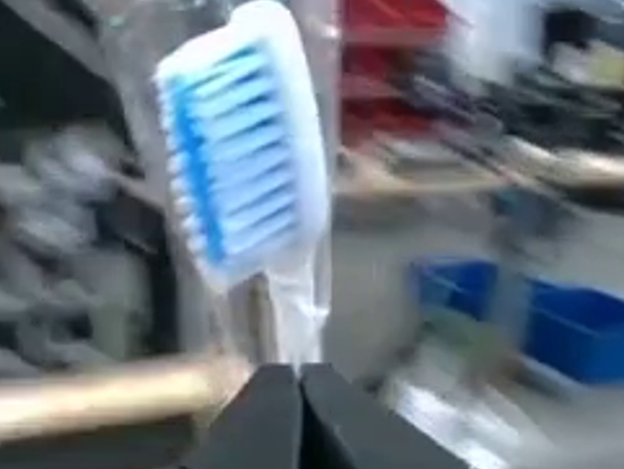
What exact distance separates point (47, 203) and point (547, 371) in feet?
6.302

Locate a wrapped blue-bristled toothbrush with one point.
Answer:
[236, 146]

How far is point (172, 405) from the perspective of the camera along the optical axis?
2.009 feet

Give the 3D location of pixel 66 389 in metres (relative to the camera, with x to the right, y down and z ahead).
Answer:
(-0.201, 0.127, 0.660)

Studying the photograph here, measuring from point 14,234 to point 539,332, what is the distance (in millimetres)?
1970

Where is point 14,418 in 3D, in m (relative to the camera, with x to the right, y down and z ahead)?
(-0.217, 0.133, 0.582)

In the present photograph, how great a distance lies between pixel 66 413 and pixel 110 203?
1.612 m

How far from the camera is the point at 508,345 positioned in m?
3.113

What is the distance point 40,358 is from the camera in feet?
6.964

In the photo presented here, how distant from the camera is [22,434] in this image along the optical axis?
55.2 cm

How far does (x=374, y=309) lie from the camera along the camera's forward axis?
11.048 ft

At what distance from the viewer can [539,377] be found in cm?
308.5

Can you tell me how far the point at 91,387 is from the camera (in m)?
0.658

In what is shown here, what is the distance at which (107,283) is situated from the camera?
2.189 metres
